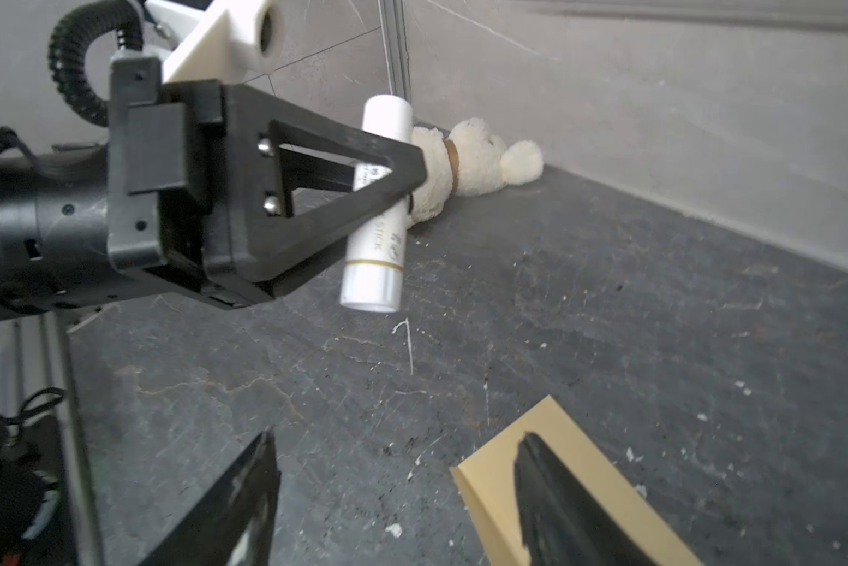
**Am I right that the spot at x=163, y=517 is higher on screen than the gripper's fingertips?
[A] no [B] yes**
A

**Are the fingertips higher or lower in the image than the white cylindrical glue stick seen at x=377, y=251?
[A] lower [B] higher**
A

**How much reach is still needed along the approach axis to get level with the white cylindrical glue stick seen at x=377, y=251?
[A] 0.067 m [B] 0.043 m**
A

